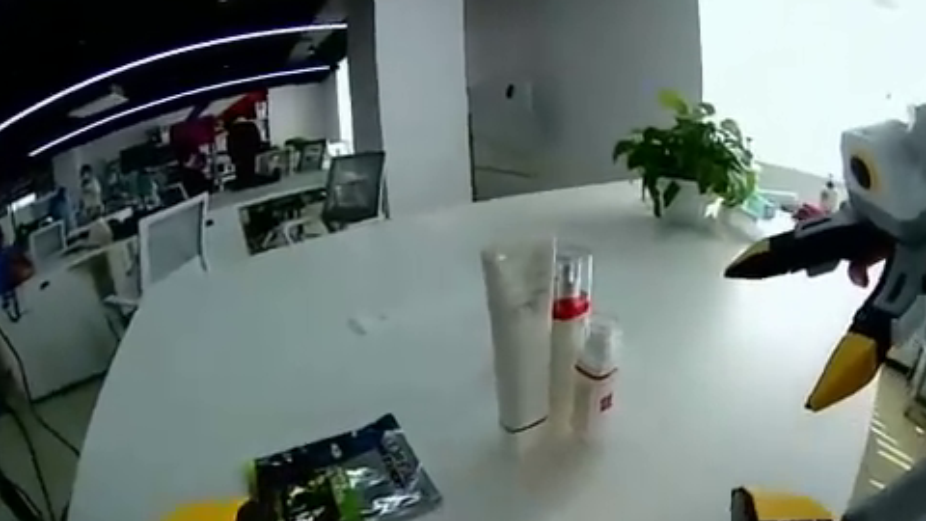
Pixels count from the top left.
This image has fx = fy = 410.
[request] Could you estimate how far the green packet is from the camera?
A. 31 cm
B. 14 cm
[reply] A
[request] Does the width of the white tube at (516, 271) exceed 2.4 cm?
A. Yes
B. No
[reply] A
[request] what depth is the white tube at (516, 271) at
A. 52 cm
B. 14 cm
C. 27 cm
[reply] C
[request] What depth would a depth sensor at the camera report for the small bottle at (602, 348)?
A. 17 cm
B. 30 cm
[reply] B
